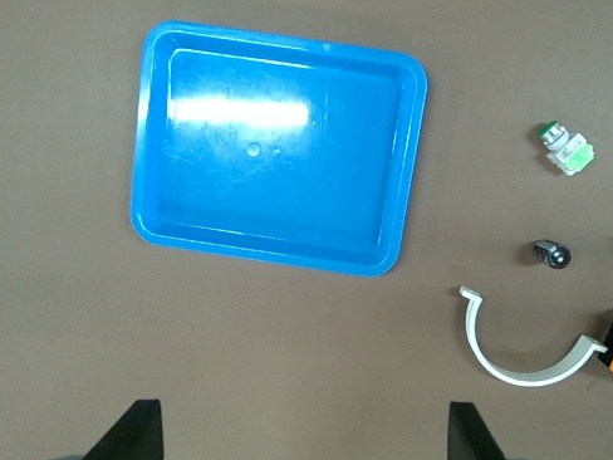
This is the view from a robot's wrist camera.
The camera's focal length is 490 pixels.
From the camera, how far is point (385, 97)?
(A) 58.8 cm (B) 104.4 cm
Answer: (A) 58.8 cm
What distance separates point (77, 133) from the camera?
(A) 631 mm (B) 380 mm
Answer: (A) 631 mm
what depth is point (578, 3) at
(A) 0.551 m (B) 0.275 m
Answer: (A) 0.551 m
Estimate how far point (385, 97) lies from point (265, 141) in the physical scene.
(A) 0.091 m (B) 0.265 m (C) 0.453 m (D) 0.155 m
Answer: (D) 0.155 m
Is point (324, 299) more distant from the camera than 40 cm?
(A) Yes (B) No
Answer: (A) Yes
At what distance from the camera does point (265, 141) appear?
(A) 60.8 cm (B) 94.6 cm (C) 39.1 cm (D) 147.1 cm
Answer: (A) 60.8 cm
